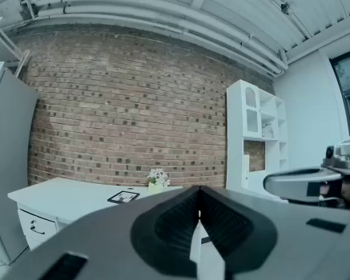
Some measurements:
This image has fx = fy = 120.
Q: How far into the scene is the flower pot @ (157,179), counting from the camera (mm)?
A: 953
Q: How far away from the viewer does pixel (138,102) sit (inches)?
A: 45.6
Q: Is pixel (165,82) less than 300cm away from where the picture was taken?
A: Yes
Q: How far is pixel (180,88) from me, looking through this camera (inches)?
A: 49.9
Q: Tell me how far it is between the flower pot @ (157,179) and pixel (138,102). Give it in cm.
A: 74.3
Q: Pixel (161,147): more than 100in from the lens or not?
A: No
